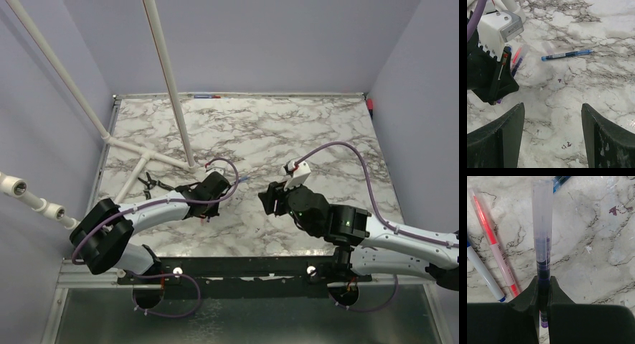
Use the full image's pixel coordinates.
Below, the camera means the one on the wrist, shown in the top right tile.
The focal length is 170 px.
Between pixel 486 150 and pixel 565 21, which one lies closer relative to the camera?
pixel 486 150

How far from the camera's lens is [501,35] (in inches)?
10.10

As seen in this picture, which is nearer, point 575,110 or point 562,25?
point 575,110

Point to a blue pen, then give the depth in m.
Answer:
[566, 55], 0.394 m

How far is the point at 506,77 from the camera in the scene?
1.076 feet

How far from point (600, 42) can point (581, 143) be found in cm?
22.5

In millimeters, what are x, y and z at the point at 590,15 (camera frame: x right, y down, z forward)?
(96, -165, 415)

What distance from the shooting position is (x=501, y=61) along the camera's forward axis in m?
0.28

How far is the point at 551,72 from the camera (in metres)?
0.40

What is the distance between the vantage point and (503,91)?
1.124 feet

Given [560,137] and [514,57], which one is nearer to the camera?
[560,137]

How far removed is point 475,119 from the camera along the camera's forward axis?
1.363 ft

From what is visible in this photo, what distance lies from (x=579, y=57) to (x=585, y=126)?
0.28 m

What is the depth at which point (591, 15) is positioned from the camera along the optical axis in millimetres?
414

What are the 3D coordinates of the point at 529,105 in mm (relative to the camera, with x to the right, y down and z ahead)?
(-47, 49, 387)

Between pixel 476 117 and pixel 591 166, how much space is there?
1.239 ft

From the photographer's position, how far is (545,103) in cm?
37.9

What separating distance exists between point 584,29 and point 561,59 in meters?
0.09
